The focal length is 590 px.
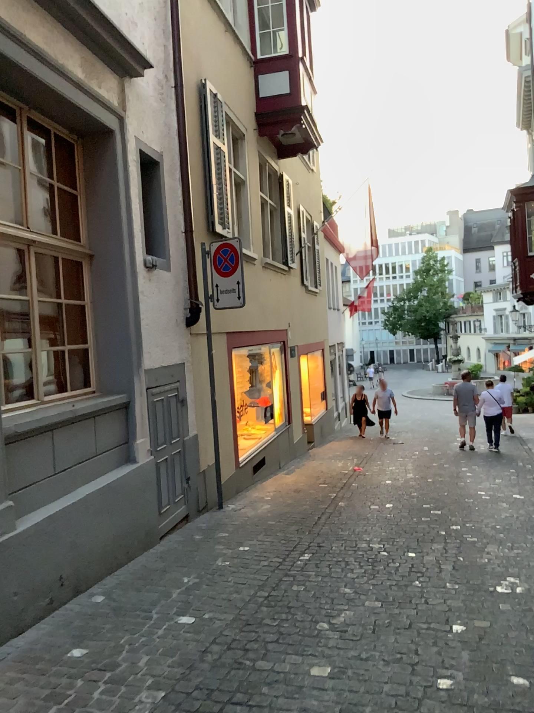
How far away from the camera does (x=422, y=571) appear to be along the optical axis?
4441 millimetres

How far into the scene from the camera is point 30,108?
15.0ft

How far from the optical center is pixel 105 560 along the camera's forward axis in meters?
4.53

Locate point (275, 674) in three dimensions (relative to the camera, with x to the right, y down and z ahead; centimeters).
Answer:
(5, 164, 299)

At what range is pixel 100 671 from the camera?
3057 millimetres

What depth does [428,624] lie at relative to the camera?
11.5ft

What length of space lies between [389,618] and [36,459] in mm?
2446

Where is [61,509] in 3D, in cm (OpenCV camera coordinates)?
(-137, 108, 397)

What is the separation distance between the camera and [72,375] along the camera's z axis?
4.93m

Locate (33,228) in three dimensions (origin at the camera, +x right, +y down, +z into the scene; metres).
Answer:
(-1.83, -0.95, 4.68)

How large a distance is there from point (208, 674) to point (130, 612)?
975 mm

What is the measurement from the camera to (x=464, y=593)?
4.00 metres

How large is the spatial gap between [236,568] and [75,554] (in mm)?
1257

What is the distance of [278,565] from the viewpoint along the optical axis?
469 centimetres

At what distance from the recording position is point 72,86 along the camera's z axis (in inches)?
174
